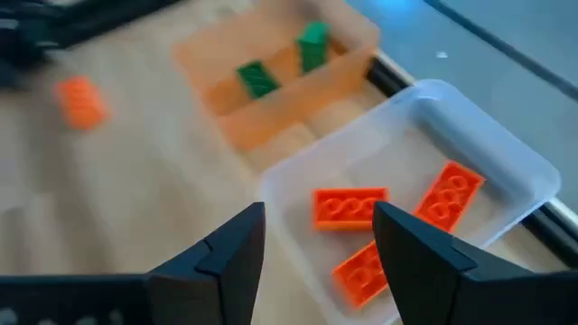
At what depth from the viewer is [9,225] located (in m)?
0.283

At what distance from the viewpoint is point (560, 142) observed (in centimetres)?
124.3

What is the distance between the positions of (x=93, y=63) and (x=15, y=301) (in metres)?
0.452

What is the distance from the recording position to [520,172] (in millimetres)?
228

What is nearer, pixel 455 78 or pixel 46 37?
pixel 46 37

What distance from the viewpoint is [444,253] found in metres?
0.066

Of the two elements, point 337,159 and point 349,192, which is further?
point 337,159

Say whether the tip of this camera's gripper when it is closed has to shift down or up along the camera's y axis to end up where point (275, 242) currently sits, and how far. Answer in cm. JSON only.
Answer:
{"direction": "down", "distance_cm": 5.2}

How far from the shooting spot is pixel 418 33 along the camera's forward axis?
1.631 meters

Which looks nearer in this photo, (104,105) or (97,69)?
(104,105)

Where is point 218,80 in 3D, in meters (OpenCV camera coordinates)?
(-0.094, -0.100, 0.355)

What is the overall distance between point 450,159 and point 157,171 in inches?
11.57

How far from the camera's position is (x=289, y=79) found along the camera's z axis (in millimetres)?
350

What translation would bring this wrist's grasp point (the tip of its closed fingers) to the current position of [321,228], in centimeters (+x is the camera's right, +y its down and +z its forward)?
(1.3, 3.8, 14.1)

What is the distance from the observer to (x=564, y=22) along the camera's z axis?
159.5cm

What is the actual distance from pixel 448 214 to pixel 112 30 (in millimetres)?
493

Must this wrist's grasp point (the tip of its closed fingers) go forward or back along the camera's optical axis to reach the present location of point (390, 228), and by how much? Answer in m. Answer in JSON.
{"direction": "back", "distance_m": 0.021}

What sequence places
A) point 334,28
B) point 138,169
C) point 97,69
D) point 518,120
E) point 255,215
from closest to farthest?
point 255,215
point 138,169
point 334,28
point 97,69
point 518,120

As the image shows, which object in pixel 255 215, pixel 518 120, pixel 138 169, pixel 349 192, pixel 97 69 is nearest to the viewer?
pixel 255 215

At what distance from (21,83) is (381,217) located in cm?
49.5

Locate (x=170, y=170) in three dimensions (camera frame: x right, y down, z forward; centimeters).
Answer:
(-12.9, 0.7, 30.3)

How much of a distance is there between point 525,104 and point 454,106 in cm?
146.0

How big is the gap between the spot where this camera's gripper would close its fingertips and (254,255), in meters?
0.034

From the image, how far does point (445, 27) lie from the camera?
1.641m

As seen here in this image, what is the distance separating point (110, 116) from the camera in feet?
1.123

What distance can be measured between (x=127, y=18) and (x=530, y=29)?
199.4cm

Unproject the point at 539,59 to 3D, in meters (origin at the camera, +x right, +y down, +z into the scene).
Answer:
(1.250, -0.532, 1.480)
